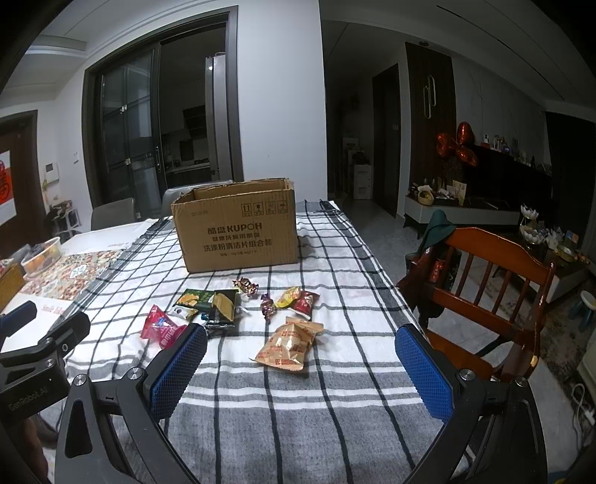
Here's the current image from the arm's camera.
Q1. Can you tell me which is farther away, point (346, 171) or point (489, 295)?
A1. point (346, 171)

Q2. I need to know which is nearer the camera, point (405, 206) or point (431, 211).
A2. point (431, 211)

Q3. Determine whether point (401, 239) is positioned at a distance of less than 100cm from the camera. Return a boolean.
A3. false

